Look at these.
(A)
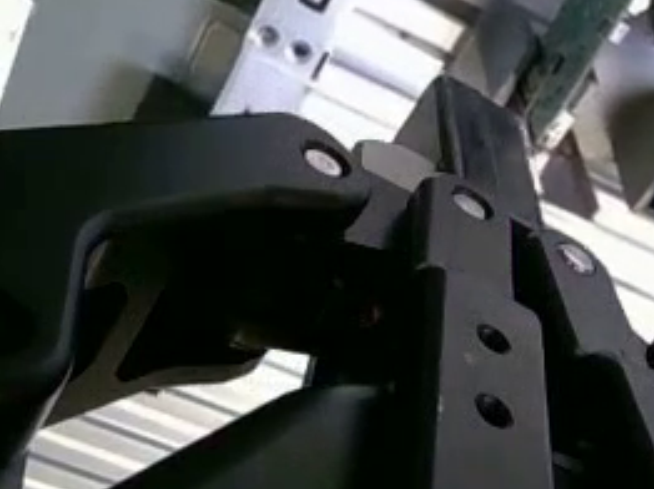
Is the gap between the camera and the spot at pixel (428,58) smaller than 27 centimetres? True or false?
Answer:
false
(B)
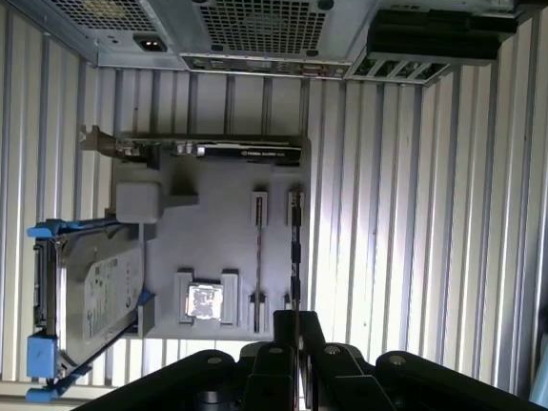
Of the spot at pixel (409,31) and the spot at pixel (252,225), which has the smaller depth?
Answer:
The spot at pixel (409,31) is the nearer one.
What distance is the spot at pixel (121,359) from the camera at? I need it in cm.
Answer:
Depth: 40.2 centimetres.
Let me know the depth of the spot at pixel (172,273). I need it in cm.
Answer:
Close to 39.1 centimetres.
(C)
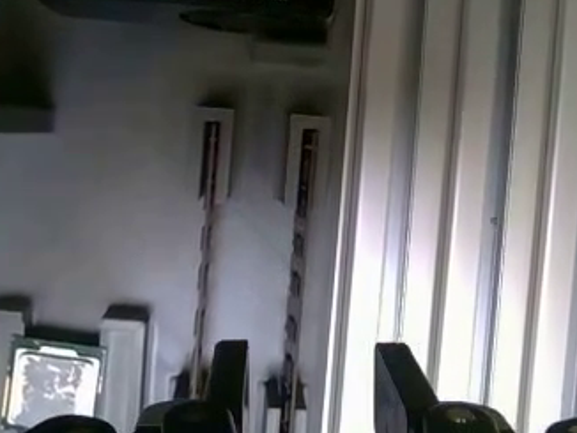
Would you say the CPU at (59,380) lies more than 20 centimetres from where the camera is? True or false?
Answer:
true
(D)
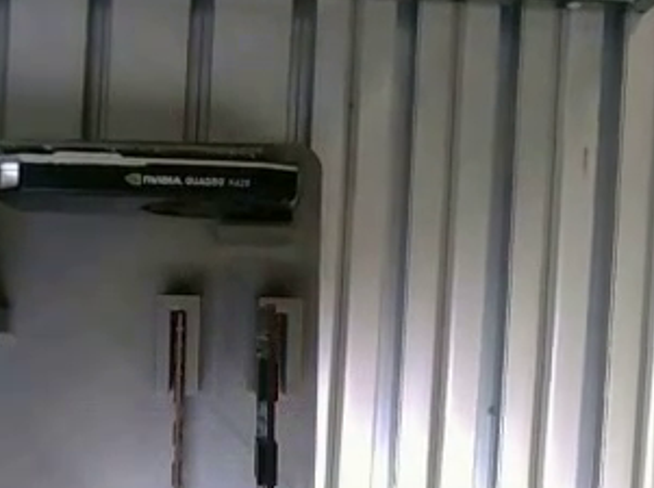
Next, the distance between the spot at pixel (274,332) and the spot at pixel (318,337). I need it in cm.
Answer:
Close to 1.9 centimetres.
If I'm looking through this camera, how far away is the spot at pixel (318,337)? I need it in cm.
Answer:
That's 32.6 centimetres.
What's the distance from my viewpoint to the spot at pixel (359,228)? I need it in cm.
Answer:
Approximately 33.4 centimetres.
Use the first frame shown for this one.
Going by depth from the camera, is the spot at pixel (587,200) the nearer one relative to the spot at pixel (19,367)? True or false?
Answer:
false
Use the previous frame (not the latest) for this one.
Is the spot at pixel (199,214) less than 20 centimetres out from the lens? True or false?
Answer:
false
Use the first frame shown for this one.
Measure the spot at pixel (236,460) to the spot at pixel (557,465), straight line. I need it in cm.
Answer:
I'd say 3.3 centimetres.
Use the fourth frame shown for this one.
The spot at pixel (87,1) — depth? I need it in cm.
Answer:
It's about 32.8 centimetres away.
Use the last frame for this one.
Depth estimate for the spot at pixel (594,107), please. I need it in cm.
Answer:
About 35.2 centimetres from the camera.
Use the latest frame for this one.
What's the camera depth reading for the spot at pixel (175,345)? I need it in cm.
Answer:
Around 30.5 centimetres.
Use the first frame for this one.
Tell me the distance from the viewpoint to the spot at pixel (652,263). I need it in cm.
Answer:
About 43.0 centimetres.
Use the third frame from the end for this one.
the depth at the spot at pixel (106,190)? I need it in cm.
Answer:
The depth is 39.2 centimetres.
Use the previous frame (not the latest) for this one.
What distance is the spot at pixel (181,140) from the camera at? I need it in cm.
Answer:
Maybe 27.5 centimetres.
